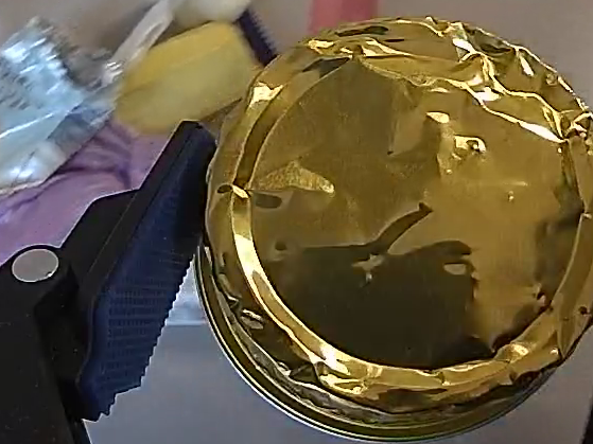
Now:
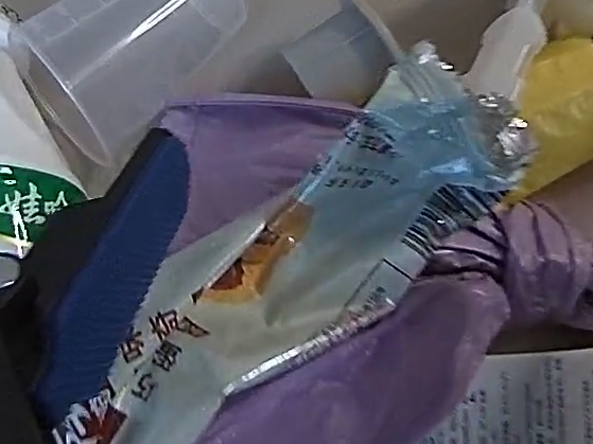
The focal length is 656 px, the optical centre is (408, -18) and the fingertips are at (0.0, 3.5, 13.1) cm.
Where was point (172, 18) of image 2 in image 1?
out of view
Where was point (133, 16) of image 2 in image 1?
out of view
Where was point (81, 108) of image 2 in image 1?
out of view
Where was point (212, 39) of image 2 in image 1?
out of view
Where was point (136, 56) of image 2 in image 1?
out of view
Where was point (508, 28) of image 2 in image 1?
[145, 19]
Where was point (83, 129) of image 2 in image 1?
out of view
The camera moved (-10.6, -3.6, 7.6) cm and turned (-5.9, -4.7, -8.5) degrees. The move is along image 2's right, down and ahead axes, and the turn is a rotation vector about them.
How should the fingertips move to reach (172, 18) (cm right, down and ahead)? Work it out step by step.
In image 1: out of view, so can't triangulate
Depth ≈ 15.6 cm
Right of the camera ≈ -5.9 cm
Down from the camera ≈ 0.9 cm
Offset = (right, down, depth) − fingertips = (-5.9, 0.9, 15.6) − (0.0, 3.5, 13.1) = (-5.9, -2.6, 2.5) cm
Between the fingers? no
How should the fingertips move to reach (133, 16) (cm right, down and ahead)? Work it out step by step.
In image 1: out of view, so can't triangulate
Depth ≈ 14.9 cm
Right of the camera ≈ -6.7 cm
Down from the camera ≈ 0.8 cm
Offset = (right, down, depth) − fingertips = (-6.7, 0.8, 14.9) − (0.0, 3.5, 13.1) = (-6.7, -2.7, 1.8) cm
Between the fingers? no
